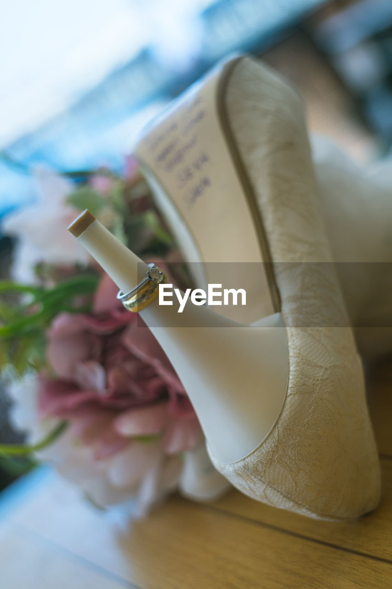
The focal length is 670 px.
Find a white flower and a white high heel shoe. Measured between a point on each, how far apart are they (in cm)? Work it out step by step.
White flower: at (120, 469), depth ≈ 36.5 cm
White high heel shoe: at (266, 365), depth ≈ 25.6 cm
Offset across the image ≈ 9.6 cm
Depth offset = 36.5 - 25.6 = 10.9 cm
Total distance = sqrt(offset across the image^2 + depth offset^2) = sqrt(9.6^2 + 10.9^2) = 14.5 cm
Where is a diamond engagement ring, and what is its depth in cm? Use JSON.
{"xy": [144, 290], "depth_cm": 23.4}
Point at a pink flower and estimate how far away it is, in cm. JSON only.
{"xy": [115, 382], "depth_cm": 35.4}
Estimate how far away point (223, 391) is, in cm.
25.1
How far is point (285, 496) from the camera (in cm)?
25.9
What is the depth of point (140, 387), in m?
0.361
